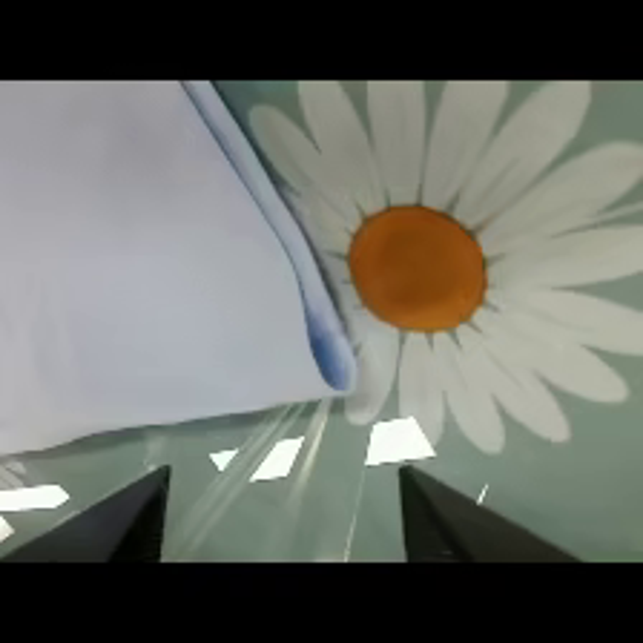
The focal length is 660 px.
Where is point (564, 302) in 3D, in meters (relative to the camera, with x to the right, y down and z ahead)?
(0.069, -0.013, 0.159)

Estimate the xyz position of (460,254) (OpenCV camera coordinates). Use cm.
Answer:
(4.5, -2.6, 16.4)

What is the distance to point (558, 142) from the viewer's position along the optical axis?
0.466 ft

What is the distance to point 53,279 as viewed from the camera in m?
0.241

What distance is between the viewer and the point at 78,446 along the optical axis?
305mm

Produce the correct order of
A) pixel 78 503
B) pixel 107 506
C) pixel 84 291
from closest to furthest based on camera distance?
pixel 107 506, pixel 84 291, pixel 78 503

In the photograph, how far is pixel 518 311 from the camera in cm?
16.5

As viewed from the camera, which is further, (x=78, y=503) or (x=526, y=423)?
(x=78, y=503)

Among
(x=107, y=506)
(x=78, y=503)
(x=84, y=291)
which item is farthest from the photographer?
(x=78, y=503)

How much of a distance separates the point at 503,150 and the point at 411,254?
34mm

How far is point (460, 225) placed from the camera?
0.161 metres

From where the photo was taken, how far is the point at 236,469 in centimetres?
25.4

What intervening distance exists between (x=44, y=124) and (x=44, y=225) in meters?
0.037

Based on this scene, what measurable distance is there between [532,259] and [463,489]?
0.261 feet

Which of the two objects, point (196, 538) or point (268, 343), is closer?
point (268, 343)

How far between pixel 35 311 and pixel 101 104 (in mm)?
95

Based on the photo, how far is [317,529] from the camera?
24.9 cm

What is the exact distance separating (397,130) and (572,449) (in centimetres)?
9.6

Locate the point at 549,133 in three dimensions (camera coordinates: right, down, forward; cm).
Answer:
(5.8, -4.8, 14.2)

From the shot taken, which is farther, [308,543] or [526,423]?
[308,543]

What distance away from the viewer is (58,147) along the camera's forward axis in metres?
0.207

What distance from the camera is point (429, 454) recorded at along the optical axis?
204 millimetres

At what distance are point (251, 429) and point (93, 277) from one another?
0.077 meters
